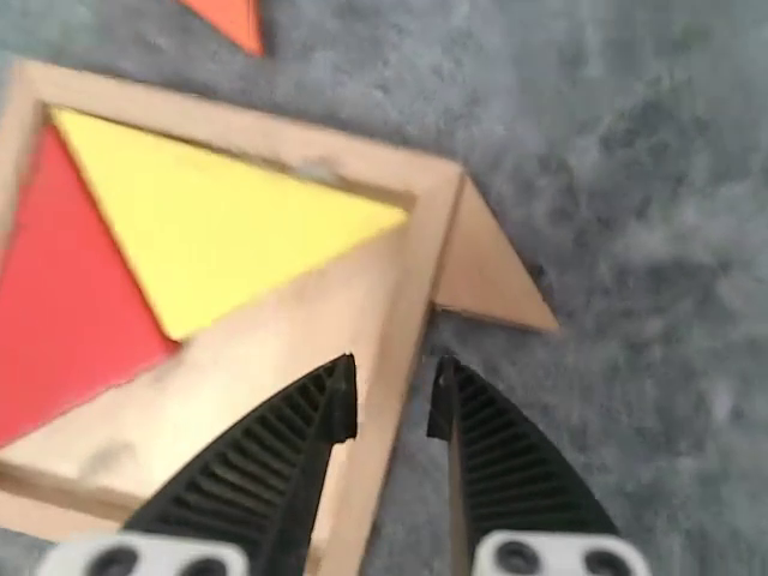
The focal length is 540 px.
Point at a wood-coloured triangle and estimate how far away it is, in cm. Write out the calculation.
Location: (486, 276)
Edge pixels: (434, 299), (513, 249)
Span in the image = √((513 - 434)² + (299 - 249)²) = 93 px
Real span ≈ 2.5 cm
Distance = focal length × real span / span in the image = 540 × 2.5 / 93 = 14.5 cm
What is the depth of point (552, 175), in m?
0.142
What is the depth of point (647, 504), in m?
0.145
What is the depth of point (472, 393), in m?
0.112
